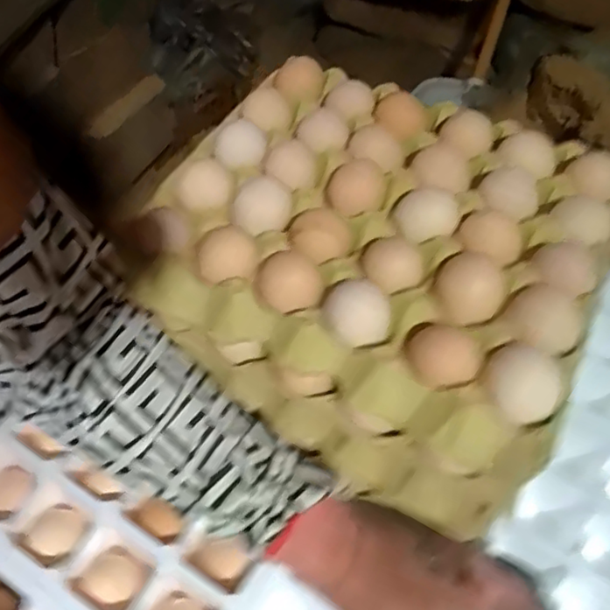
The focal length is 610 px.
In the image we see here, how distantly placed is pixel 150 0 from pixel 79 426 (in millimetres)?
1098

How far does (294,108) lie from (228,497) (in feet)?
1.005

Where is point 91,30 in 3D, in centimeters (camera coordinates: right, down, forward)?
(-39.4, -50.6, 108.5)

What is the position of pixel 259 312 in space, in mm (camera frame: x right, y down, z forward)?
(-28, 5, 370)

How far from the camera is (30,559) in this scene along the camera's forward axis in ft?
1.366

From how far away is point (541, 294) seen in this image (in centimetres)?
38.2

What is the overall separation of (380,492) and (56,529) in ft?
0.804

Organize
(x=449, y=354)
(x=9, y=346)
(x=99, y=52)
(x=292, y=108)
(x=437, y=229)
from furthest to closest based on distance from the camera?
(x=99, y=52) > (x=292, y=108) > (x=437, y=229) > (x=449, y=354) > (x=9, y=346)

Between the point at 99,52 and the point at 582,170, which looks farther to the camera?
the point at 99,52

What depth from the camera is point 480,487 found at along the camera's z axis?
0.354 m

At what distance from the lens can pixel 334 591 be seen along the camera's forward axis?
0.341 metres

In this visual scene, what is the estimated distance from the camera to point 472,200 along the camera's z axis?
42.9 cm

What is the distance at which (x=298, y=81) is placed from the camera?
1.614 feet

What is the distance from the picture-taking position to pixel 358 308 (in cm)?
36.9

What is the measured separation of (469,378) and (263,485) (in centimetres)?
12.8

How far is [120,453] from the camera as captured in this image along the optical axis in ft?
1.097

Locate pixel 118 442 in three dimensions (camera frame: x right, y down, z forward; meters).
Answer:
(-0.106, 0.078, 0.335)

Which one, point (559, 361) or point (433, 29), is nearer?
point (559, 361)

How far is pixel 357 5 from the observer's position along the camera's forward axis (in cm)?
190.0

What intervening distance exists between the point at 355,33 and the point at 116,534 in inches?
70.93

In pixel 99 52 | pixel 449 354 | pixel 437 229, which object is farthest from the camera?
pixel 99 52

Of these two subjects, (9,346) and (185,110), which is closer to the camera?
(9,346)

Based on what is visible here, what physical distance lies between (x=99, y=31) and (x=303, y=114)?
802mm
